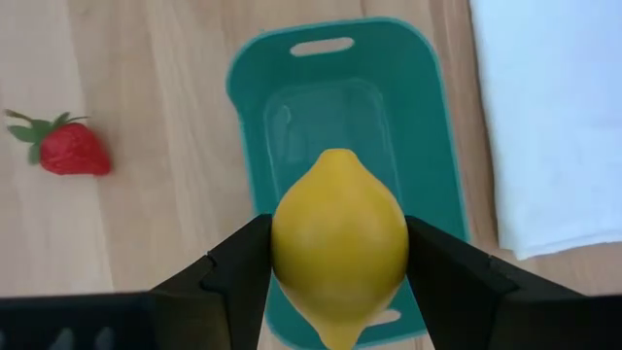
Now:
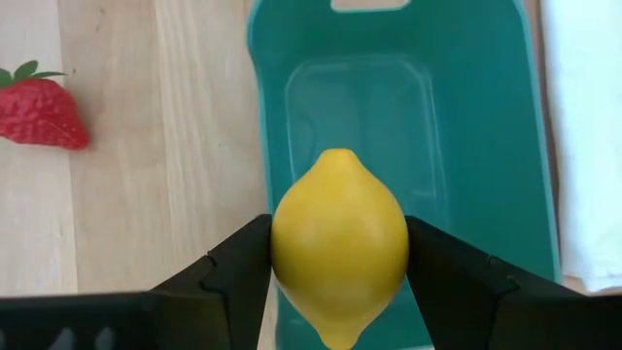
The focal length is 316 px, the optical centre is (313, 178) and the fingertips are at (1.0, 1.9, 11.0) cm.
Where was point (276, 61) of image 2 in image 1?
[253, 96]
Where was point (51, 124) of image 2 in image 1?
[82, 159]
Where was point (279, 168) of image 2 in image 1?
[262, 178]
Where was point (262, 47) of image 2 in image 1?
[239, 89]
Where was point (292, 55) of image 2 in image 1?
[267, 89]
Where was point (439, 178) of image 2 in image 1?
[394, 179]
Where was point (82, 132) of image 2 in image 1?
[105, 161]
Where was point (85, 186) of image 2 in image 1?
[109, 201]
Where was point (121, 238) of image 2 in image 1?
[143, 243]
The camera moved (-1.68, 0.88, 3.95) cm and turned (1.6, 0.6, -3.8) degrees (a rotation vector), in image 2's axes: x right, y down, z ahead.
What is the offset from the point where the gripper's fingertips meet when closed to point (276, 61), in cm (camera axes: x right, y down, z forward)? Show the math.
Same point in image 1: (253, 96)
Lens distortion: small
Without the rotation = (253, 96) rotated by (-1.6, -0.6, 3.8) degrees = (255, 101)
Parallax in y = 101 - 61 = 40 px
Pixels from centre = 101 - 178 = -77 px
Depth = (focal length * move down - pixels from centre * move ahead) / parallax = (316 * 0.88 - (-77) * 3.95) / 40 = (278.08 - (-304.15)) / 40 = 582.23 / 40 = 14.6 cm
Right of the camera = (x - centre x) * depth / focal length = (276 - 313) * 14.6 / 316 = -1.7 cm
Down from the camera = (y - centre y) * depth / focal length = (61 - 178) * 14.6 / 316 = -5.4 cm
Offset = (right, down, depth) - fingertips = (-1.7, -5.4, 14.6) - (1.0, 1.9, 11.0) = (-2.7, -7.3, 3.6) cm
Between the fingers? no
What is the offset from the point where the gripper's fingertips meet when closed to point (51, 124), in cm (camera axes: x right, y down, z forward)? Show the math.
Same point in image 1: (82, 159)
Lens distortion: small
Without the rotation = (82, 159) rotated by (-1.6, -0.6, 3.8) degrees = (79, 152)
Parallax in x = 79 - 51 = 28 px
Pixels from centre = 79 - 313 = -234 px
Depth = (focal length * move right - pixels from centre * move ahead) / parallax = (316 * (-1.68) - (-234) * 3.95) / 28 = (-530.88 - (-924.3)) / 28 = 393.42 / 28 = 14.1 cm
Right of the camera ~ -11.9 cm
Down from the camera ~ -2.4 cm
Offset = (right, down, depth) - fingertips = (-11.9, -2.4, 14.1) - (1.0, 1.9, 11.0) = (-12.9, -4.3, 3.1) cm
Between the fingers? no
